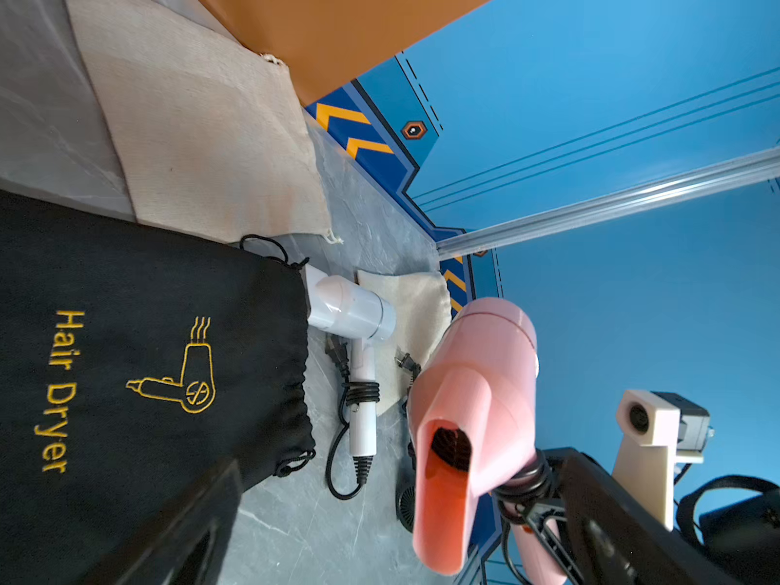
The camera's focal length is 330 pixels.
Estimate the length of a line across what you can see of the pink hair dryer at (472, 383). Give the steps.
Physical span ≈ 12.3 cm
Edges: (470, 531), (474, 301)
Apparent span = sqrt((474 - 470)^2 + (531 - 301)^2) = 230 px
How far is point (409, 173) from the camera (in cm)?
68.7
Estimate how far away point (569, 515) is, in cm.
9.2
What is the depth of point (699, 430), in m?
0.23
